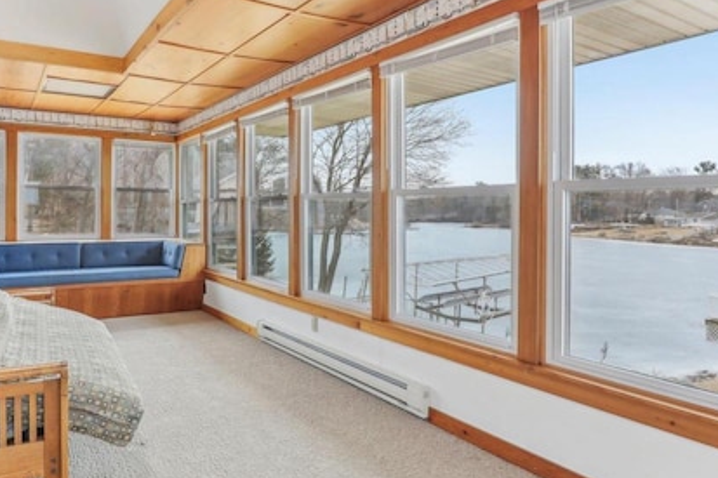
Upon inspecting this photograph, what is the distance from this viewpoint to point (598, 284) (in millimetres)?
2387

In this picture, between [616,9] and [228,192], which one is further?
[228,192]

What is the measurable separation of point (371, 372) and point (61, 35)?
330cm

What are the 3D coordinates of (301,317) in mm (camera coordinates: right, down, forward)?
(-472, 612, 4040)

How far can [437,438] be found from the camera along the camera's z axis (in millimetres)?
2734

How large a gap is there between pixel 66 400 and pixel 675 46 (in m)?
2.72

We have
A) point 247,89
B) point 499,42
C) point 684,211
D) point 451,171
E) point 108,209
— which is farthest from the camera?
point 108,209

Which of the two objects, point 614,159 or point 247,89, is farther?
point 247,89

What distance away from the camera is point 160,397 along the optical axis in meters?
3.07

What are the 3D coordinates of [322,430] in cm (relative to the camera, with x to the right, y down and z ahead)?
(-21, 101, 274)

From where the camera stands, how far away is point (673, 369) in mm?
2152

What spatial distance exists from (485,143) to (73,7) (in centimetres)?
298

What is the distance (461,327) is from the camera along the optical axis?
2963mm

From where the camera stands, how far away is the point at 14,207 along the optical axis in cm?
542

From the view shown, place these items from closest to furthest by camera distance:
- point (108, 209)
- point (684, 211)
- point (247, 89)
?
point (684, 211)
point (247, 89)
point (108, 209)

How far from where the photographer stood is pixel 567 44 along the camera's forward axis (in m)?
2.39

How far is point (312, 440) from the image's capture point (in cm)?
261

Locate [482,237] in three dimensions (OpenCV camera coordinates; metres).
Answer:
(0.65, -0.02, 2.85)

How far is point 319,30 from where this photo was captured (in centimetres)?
328

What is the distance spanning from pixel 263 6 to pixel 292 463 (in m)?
2.39

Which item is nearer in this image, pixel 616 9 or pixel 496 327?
pixel 616 9

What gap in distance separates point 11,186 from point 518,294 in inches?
220

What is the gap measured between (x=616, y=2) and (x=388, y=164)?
1515 millimetres
